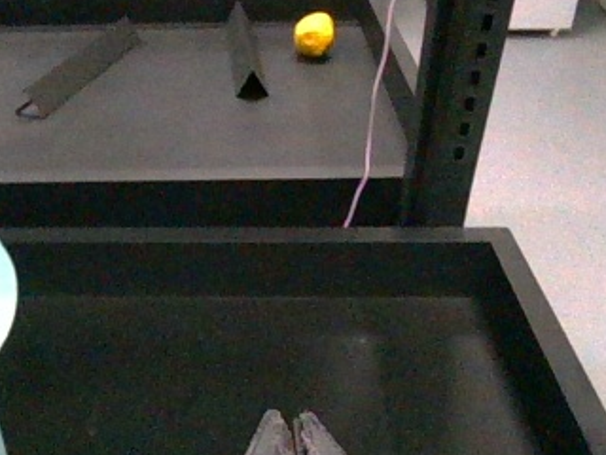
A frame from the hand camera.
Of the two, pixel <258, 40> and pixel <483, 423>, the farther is pixel <258, 40>.
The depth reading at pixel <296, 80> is 48 inches.
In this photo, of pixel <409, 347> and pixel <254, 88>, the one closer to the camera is pixel <409, 347>.
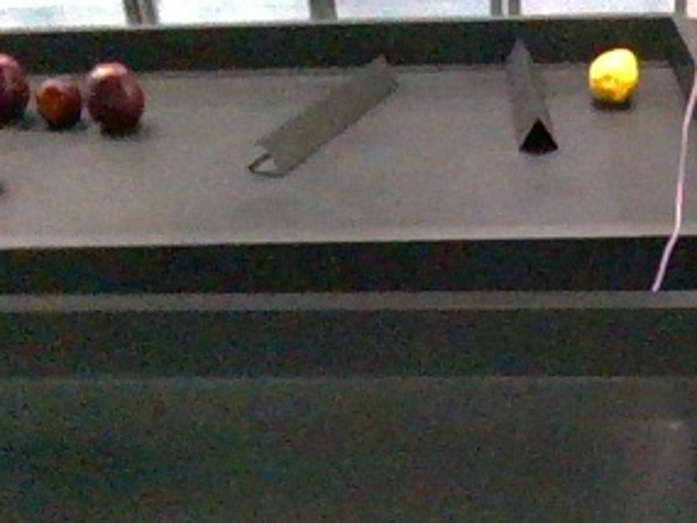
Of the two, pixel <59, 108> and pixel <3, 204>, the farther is pixel <59, 108>.
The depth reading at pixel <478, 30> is 60 inches.
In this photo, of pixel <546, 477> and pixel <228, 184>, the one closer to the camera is pixel <546, 477>.
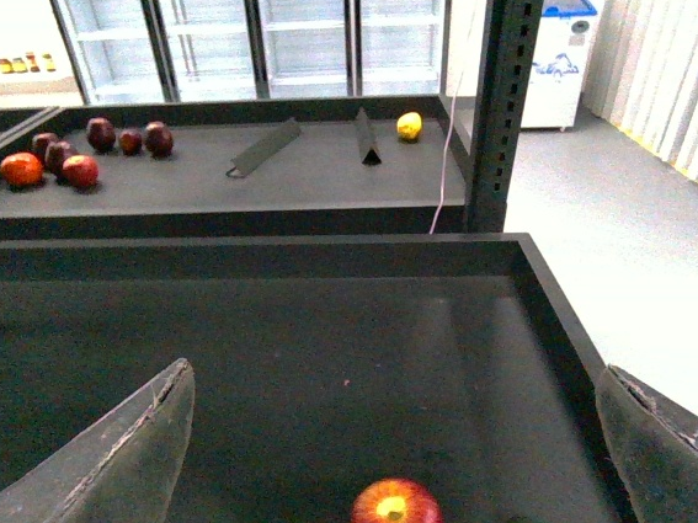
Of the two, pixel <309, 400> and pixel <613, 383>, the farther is pixel <309, 400>.
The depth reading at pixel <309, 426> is 23 inches.
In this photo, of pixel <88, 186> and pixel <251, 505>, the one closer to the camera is pixel <251, 505>.
